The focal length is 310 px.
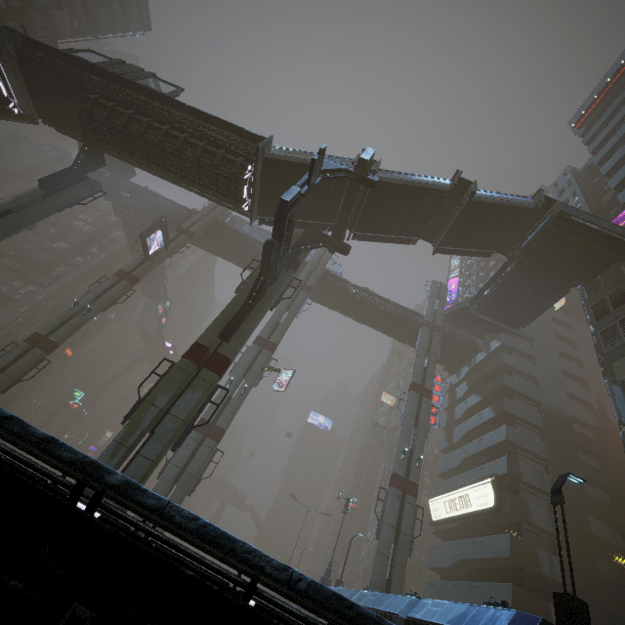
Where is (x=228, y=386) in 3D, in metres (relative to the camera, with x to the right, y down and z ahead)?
(-7.06, 6.16, 26.12)

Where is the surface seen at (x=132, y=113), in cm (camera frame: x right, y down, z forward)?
(-1126, -1242, 1953)

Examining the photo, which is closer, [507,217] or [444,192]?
[444,192]

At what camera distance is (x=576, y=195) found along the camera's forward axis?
33.8 meters

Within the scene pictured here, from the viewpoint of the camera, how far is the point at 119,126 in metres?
19.7

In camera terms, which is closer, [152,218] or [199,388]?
[199,388]

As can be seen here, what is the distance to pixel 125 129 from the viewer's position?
773 inches

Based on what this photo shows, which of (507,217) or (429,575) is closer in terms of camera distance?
(507,217)

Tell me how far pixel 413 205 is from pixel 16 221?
1000 inches

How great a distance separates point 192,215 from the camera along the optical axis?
4150 cm

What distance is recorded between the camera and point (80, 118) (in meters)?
20.7

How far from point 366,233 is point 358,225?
43.6 inches

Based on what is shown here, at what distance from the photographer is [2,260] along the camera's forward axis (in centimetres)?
5250

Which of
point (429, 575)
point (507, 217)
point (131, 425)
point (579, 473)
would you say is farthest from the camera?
point (429, 575)

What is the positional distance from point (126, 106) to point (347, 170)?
14.7m

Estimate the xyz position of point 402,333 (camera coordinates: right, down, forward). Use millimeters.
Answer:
(11788, 2740, 40781)

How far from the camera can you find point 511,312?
29.5 m

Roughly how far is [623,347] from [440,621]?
2077 centimetres

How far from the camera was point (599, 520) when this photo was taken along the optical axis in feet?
83.7

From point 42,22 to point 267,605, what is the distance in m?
56.6

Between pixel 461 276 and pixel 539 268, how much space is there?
37347 millimetres

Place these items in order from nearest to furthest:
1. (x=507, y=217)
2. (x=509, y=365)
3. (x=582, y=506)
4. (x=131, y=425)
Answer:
(x=131, y=425) < (x=507, y=217) < (x=582, y=506) < (x=509, y=365)

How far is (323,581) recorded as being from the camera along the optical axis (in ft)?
81.9
